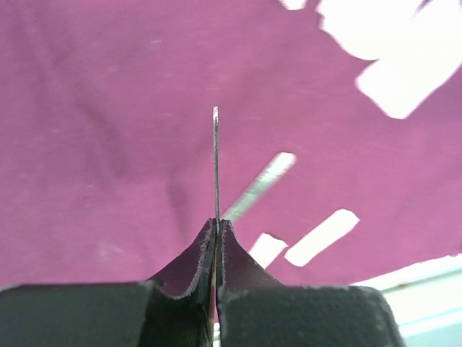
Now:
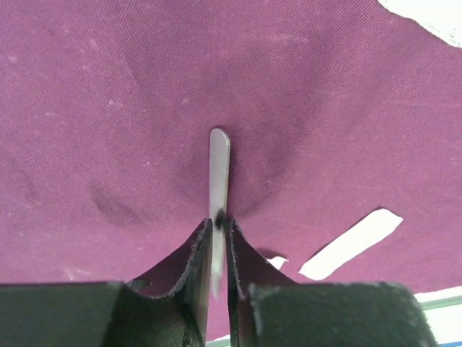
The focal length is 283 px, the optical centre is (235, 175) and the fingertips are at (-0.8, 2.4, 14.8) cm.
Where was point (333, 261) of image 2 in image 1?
[310, 249]
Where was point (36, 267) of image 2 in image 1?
[76, 239]
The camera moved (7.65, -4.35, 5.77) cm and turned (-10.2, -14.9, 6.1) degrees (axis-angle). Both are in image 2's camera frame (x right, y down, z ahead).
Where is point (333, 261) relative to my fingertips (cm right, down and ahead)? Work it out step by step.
In image 1: (310, 249)
Lens distortion: small
With the camera's turn undone = (310, 249) rotated by (10.2, 14.9, -6.1) degrees = (399, 189)
Shift in y = 189 − 261 = -72 px
Pixels from centre = 189 − 175 = 14 px
Depth = (focal length × move down − pixels from centre × move ahead) / shift = (283 × (-4.35) − 14 × 5.77) / (-72) = (-1231.05 − 80.78) / (-72) = -1311.83 / (-72) = 18.2 cm
Right of the camera = (x − centre x) × depth / focal length = (333 − 235) × 18.2 / 283 = 6.3 cm
Down from the camera = (y − centre y) × depth / focal length = (261 − 175) × 18.2 / 283 = 5.5 cm
From the fingertips = (right, down, depth) − fingertips = (6.3, 5.5, 18.2) − (-0.8, 2.4, 14.8) = (7.1, 3.1, 3.4) cm
Between the fingers? no
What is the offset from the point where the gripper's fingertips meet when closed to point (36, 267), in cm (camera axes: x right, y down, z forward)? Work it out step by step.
In image 1: (76, 239)
Lens distortion: small
With the camera's turn undone = (76, 239) rotated by (10.2, 14.9, -6.1) degrees = (169, 195)
Shift in x = 169 − 36 = 133 px
Pixels from centre = 169 − 235 = -66 px
Depth = (focal length × move right − pixels from centre × move ahead) / shift = (283 × 7.65 − (-66) × 5.77) / 133 = (2164.95 − (-380.82)) / 133 = 2545.77 / 133 = 19.1 cm
Right of the camera ≈ -13.7 cm
Down from the camera ≈ 6.3 cm
From the fingertips = (right, down, depth) − fingertips = (-13.7, 6.3, 19.1) − (-0.8, 2.4, 14.8) = (-12.9, 3.9, 4.3) cm
Between the fingers? no
